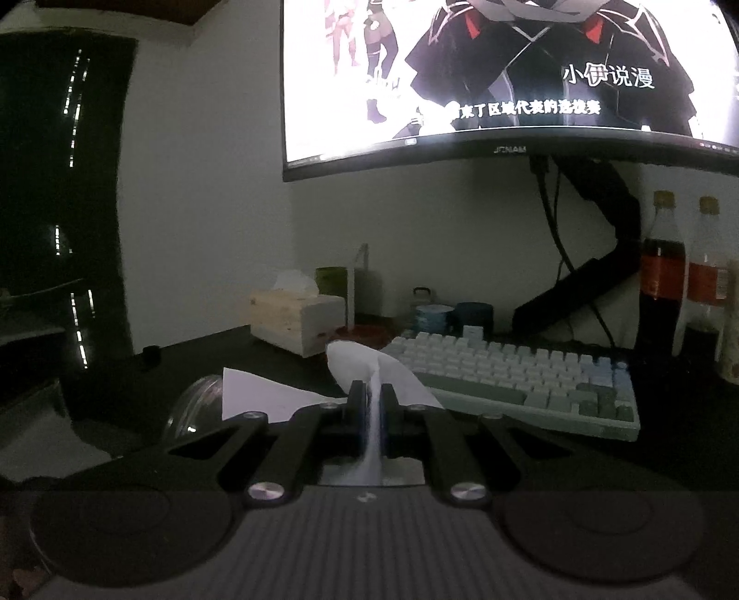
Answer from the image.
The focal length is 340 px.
I want to know how far the tissue box @ <296, 323> is from the camera. 18.6 inches
depth of the large monitor @ <508, 79> 10.5 inches
How far is the white keyboard @ <513, 379> from me, looking through this camera? 13.0 inches
In terms of distance from the camera, does point <313, 368> exceed point <625, 94>? Yep
